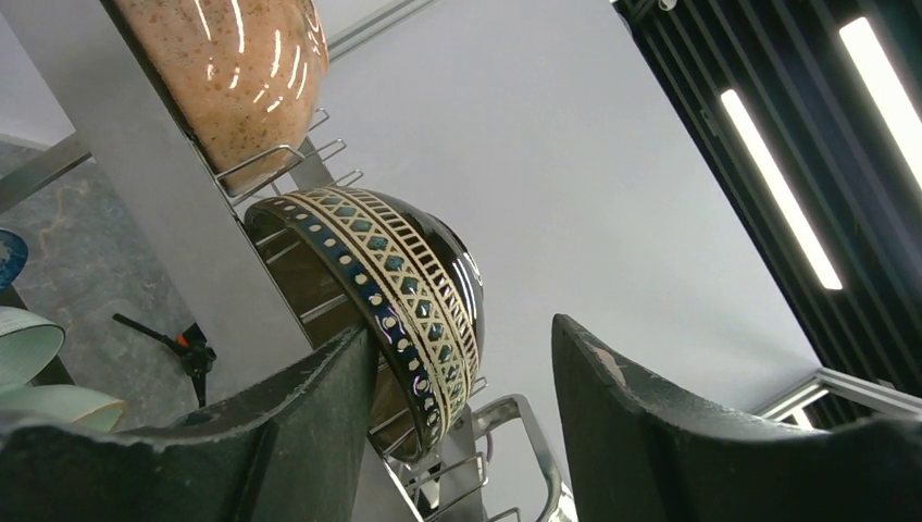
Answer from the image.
Keeping the dark patterned bowl located at x=370, y=263 where it is, which way must the blue-patterned bowl located at x=14, y=250 be moved to reach it, right or left?
Right
in terms of distance from the camera, is the dark patterned bowl located at x=370, y=263 farther or closer than the blue-patterned bowl located at x=14, y=250?
Closer
